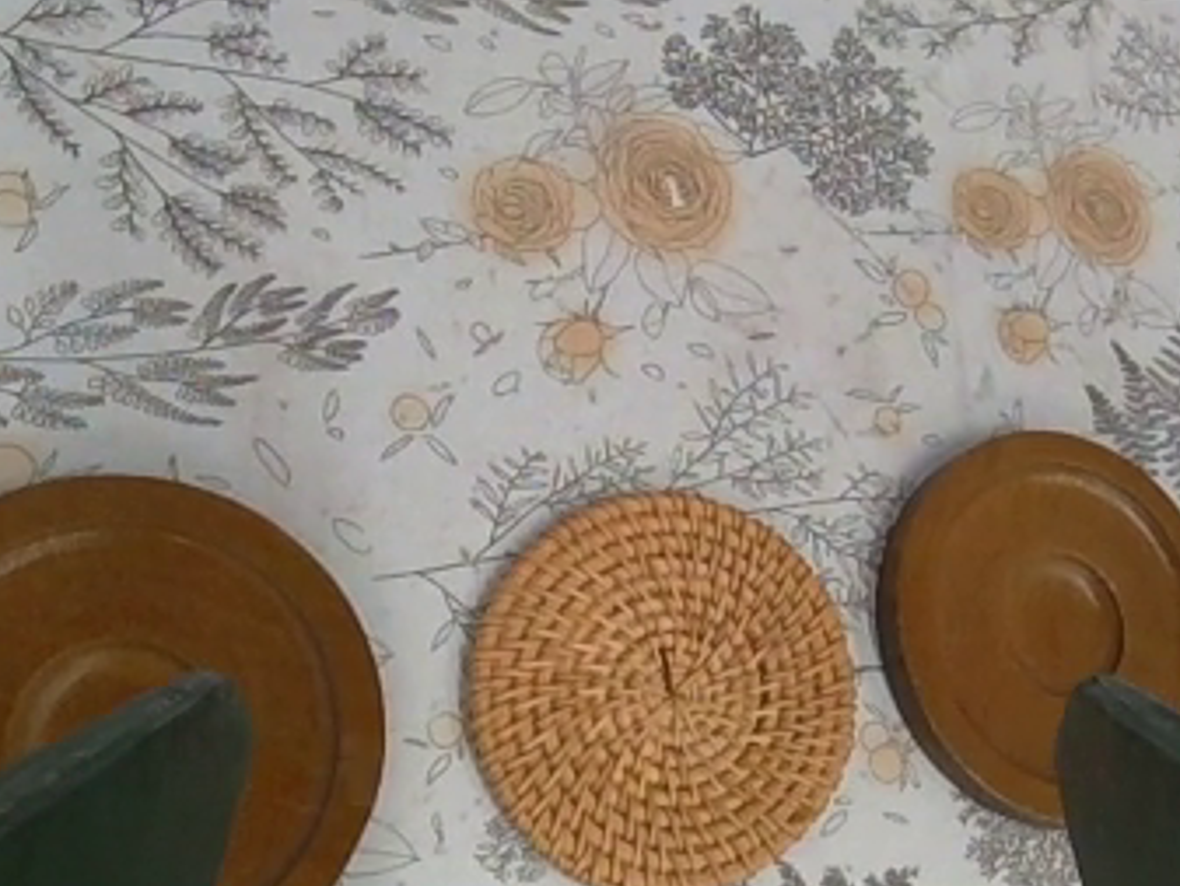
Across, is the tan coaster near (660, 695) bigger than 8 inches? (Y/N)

N

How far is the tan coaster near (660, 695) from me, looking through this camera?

approx. 32.7 centimetres

